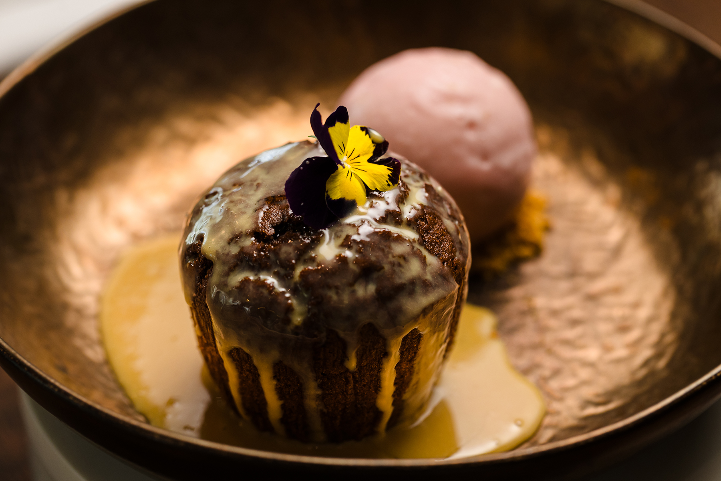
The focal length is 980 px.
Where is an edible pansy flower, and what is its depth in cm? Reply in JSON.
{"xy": [340, 170], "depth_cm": 21.2}
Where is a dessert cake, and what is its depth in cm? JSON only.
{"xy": [324, 293], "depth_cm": 20.5}
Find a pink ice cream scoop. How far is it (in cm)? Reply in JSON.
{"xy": [452, 127], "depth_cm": 27.5}
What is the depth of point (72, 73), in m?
0.30
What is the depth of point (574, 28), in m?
0.34
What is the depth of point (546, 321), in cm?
28.0
